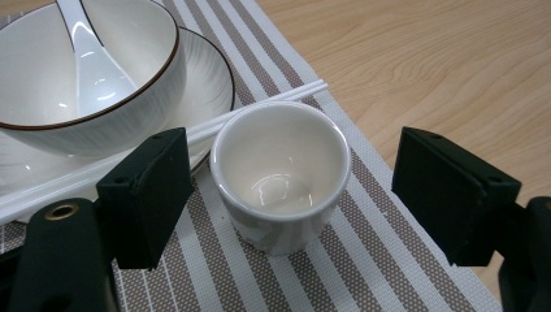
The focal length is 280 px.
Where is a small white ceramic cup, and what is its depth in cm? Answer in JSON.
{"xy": [280, 152], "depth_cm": 17.3}
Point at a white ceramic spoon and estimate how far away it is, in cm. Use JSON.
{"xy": [105, 85], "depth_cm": 19.0}
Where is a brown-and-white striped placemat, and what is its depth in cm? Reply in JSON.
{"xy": [373, 267], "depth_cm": 16.8}
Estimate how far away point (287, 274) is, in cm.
16.6
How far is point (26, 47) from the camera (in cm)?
17.8
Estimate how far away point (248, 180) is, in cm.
18.0
